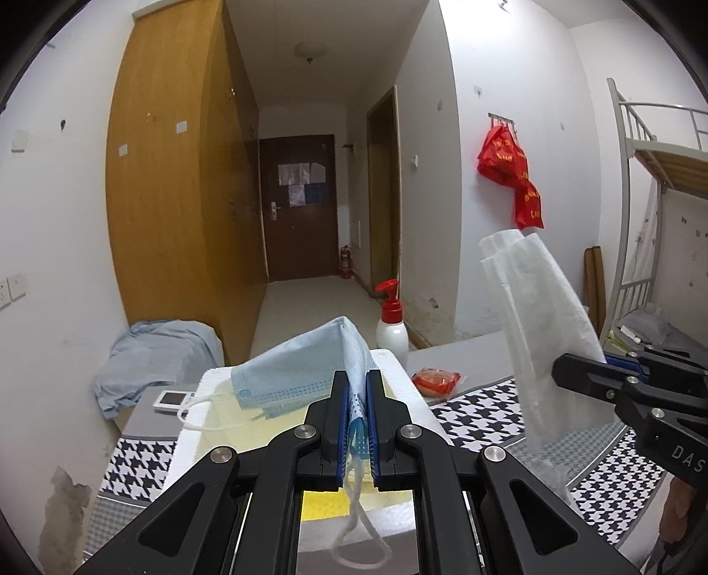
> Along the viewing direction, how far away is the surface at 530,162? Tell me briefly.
The distance between the lens and the surface at 530,162 is 1.22 meters.
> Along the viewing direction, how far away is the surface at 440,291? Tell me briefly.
The distance between the lens and the surface at 440,291 is 1.59 meters.
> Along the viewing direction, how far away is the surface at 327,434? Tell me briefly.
The distance between the lens and the surface at 327,434 is 0.08 meters.
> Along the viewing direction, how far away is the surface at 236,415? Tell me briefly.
The distance between the lens and the surface at 236,415 is 0.21 meters.
